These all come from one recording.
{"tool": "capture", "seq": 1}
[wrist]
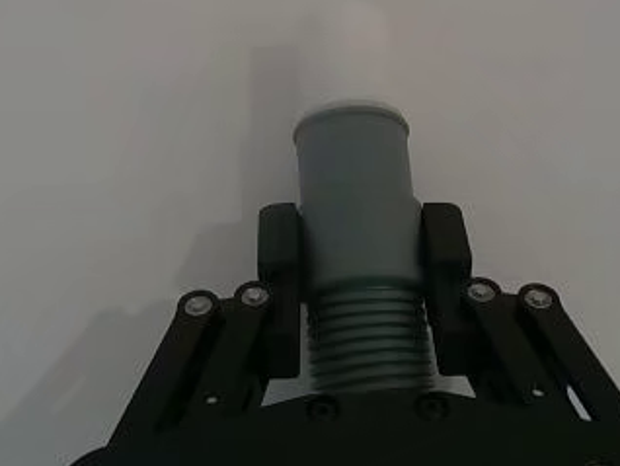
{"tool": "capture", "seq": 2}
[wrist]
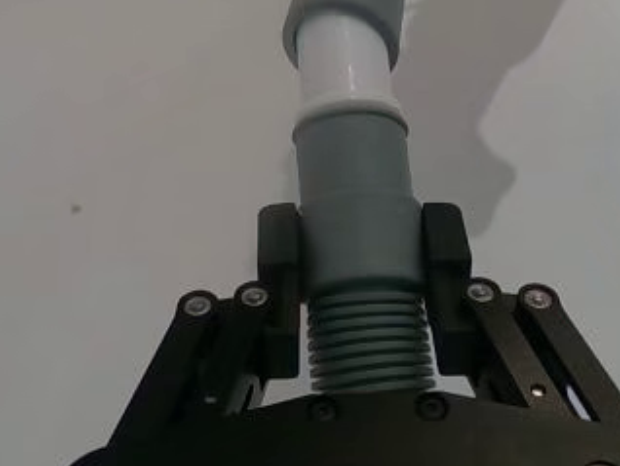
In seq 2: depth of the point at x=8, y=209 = 0.37 m
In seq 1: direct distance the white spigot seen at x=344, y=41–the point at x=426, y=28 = 0.03 m
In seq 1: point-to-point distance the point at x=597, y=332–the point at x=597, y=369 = 0.05 m
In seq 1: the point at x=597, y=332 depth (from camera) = 0.17 m
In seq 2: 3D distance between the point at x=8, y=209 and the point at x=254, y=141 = 0.13 m
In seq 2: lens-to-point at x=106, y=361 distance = 0.32 m
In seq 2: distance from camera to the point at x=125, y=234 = 0.34 m
